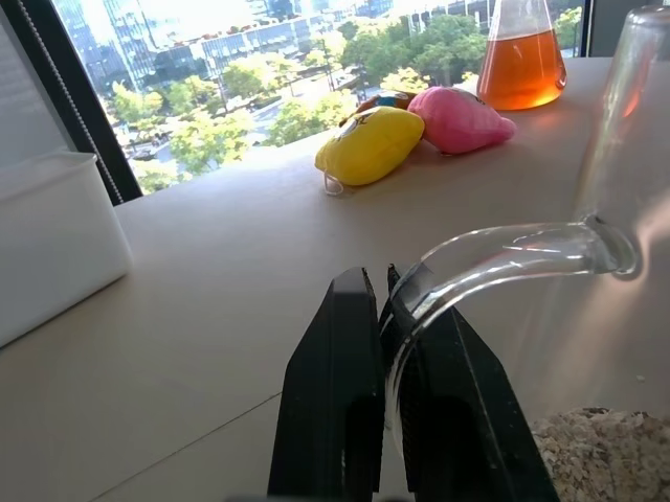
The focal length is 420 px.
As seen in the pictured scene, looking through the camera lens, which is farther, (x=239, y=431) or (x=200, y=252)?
(x=200, y=252)

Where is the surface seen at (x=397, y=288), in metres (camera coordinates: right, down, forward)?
(0.012, 0.007, 0.085)

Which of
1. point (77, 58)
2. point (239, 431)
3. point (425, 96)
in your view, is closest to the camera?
point (239, 431)

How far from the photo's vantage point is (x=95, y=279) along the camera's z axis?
0.337 metres

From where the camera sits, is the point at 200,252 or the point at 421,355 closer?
the point at 421,355

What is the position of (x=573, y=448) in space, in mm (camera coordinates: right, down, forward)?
(73, 60, 126)

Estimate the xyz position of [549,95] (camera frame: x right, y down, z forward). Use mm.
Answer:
(253, -187, 491)

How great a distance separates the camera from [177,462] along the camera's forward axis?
7.42 inches

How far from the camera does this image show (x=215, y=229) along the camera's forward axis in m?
0.413

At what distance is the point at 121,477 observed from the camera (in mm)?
188

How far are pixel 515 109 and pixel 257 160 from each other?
34.6 cm

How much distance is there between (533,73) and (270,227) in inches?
14.06

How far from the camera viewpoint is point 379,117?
402 millimetres

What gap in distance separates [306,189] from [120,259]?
196 mm

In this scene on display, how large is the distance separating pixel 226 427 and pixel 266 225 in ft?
0.738

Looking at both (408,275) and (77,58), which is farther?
(77,58)

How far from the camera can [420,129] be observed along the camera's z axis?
0.410 metres

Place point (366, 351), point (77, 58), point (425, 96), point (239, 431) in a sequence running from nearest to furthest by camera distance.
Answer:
point (366, 351), point (239, 431), point (425, 96), point (77, 58)

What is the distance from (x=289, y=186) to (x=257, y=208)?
2.12 inches

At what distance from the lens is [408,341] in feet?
0.234

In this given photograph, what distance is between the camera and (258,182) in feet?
1.674

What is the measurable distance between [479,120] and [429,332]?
38.4 centimetres

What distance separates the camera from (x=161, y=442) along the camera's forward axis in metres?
0.199
